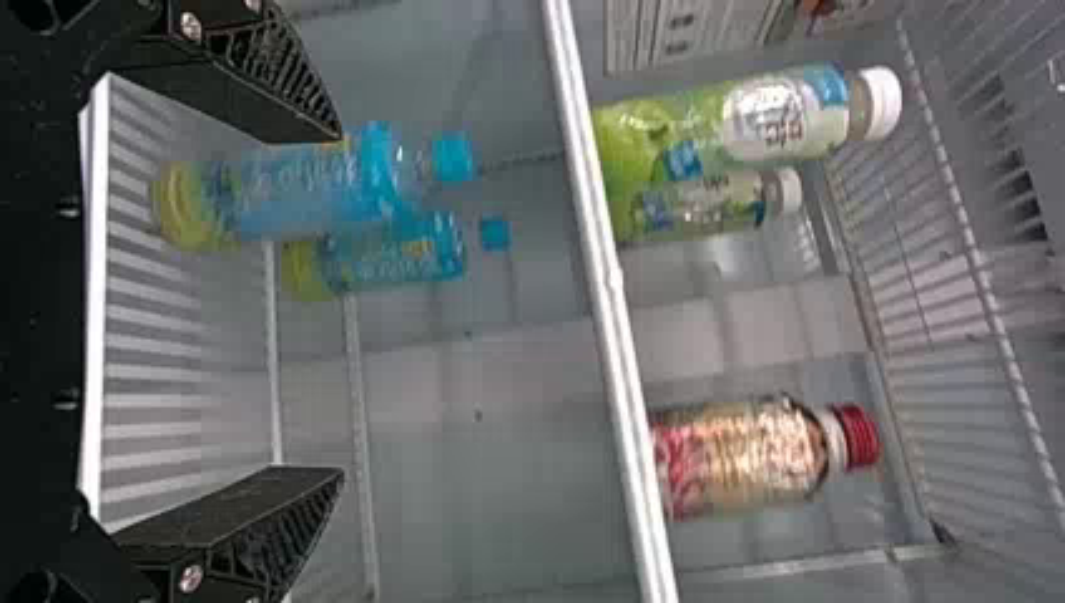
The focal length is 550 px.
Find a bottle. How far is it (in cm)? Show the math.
Pixel: (282, 194)
Edges: (158, 218), (471, 154)
Size in the image = sqrt((471 - 158)^2 + (218 - 154)^2) = 319 px
Actual size: about 20.7 cm
Distance from the camera = focal length * actual size / size in the image = 550 * 20.7 / 319 = 35.7 cm
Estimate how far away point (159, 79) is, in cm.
12.2
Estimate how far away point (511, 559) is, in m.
0.576
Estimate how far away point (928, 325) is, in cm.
53.2
